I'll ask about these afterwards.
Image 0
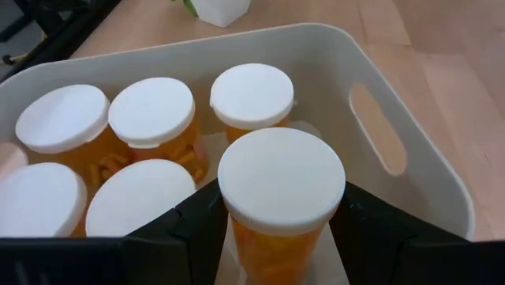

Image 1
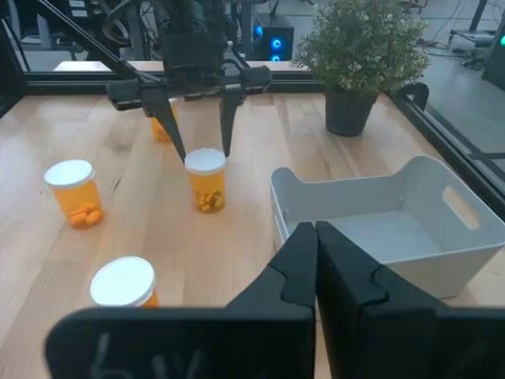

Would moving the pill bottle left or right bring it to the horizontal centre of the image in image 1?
right

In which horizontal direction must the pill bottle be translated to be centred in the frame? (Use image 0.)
right

